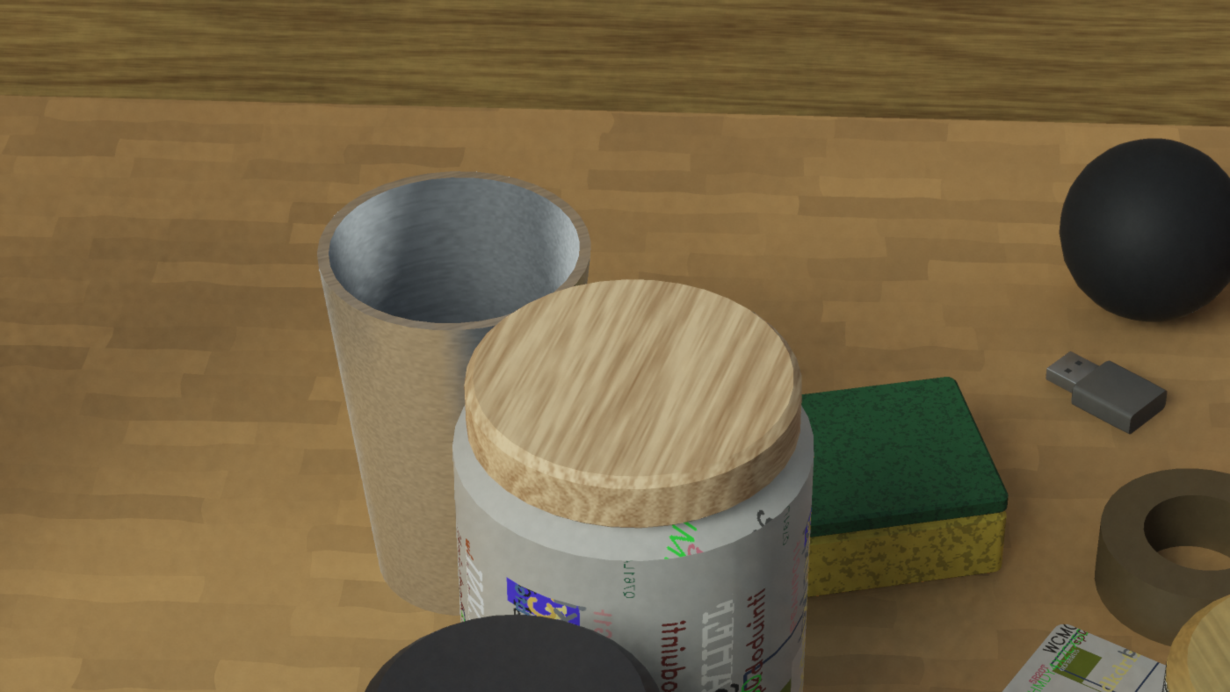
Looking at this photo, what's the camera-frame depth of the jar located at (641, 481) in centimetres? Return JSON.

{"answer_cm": 67.7}

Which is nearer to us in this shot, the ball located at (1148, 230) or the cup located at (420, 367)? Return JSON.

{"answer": "cup"}

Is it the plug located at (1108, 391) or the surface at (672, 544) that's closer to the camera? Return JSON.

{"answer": "surface at (672, 544)"}

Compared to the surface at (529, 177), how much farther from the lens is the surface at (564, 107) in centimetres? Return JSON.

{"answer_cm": 27.0}

